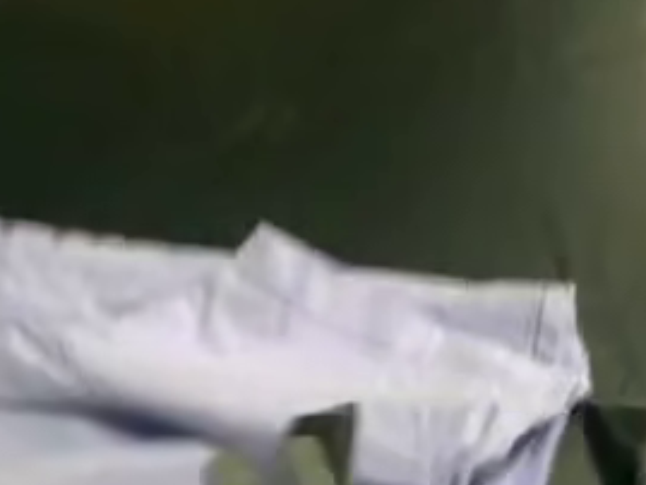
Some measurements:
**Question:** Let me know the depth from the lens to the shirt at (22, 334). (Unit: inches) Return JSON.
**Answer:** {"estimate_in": 13.0}

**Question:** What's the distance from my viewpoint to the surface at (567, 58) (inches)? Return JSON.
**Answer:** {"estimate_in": 18.8}

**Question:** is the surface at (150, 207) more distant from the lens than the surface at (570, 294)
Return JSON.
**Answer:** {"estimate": true}

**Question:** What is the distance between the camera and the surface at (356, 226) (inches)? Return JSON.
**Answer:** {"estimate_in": 15.3}

